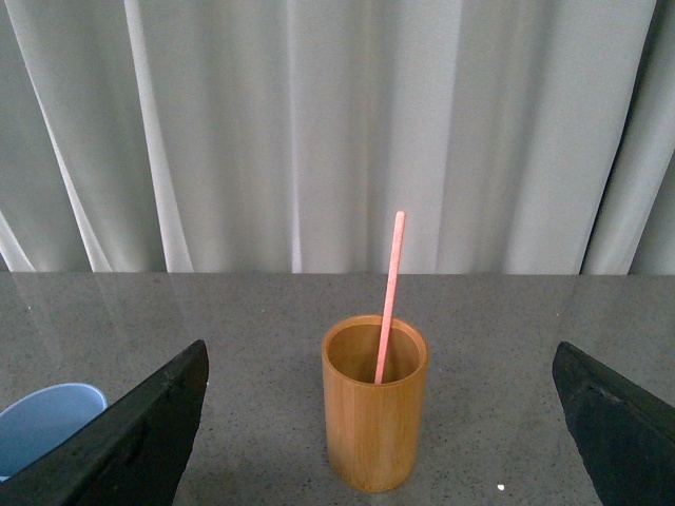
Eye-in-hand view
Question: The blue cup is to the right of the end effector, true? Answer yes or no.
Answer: no

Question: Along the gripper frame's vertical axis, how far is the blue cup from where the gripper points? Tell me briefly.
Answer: Shift 7.5 in down to line up.

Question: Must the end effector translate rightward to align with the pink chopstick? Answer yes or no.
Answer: yes

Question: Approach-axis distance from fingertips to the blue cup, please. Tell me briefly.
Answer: Something like 5.2 in.

